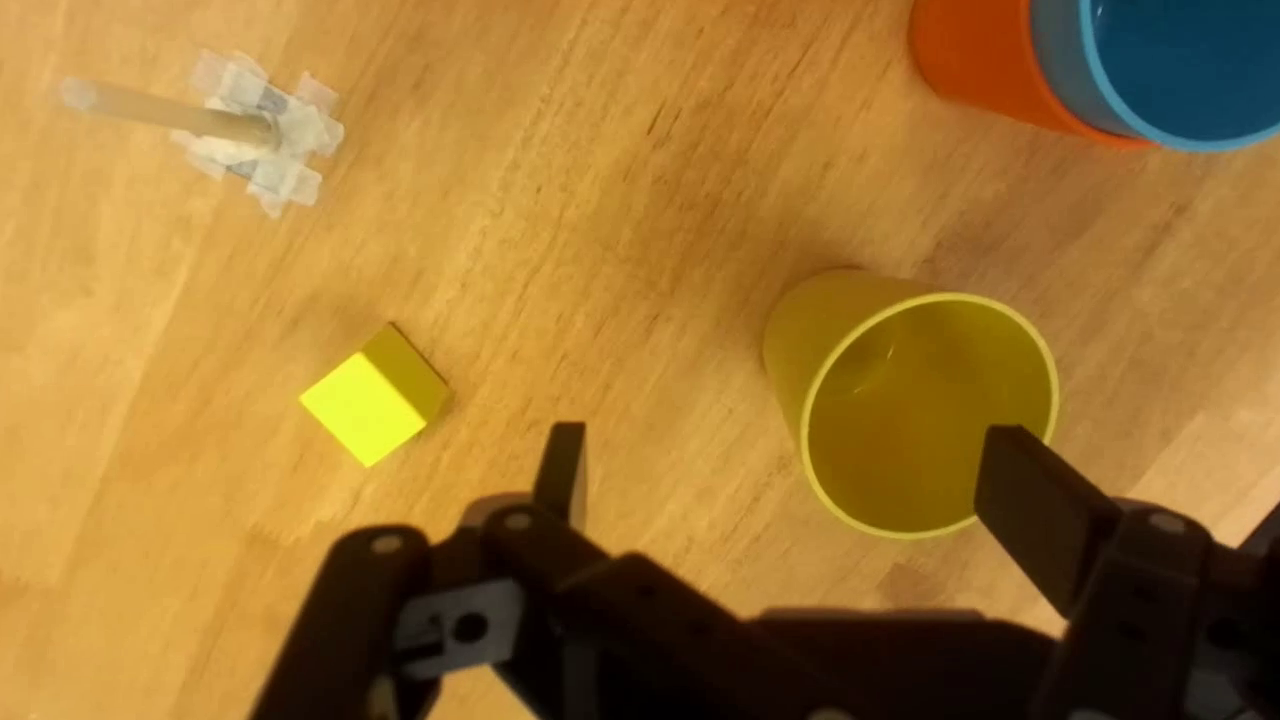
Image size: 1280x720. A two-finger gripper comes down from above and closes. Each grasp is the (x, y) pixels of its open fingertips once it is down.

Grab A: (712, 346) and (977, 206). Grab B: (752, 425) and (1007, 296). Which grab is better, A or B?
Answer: B

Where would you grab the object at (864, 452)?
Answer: [[790, 482], [987, 276]]

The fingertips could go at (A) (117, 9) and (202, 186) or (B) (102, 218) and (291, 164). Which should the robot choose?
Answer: A

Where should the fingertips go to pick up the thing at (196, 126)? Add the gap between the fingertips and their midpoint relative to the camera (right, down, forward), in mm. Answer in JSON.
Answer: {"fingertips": [[128, 43], [174, 161]], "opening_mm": 27, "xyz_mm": [-119, -63, 178]}

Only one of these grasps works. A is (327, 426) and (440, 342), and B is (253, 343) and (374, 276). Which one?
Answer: A

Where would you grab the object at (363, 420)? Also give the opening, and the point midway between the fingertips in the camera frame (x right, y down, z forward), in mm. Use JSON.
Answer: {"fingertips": [[308, 455], [462, 316]], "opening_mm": 80, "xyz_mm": [-95, 9, 270]}

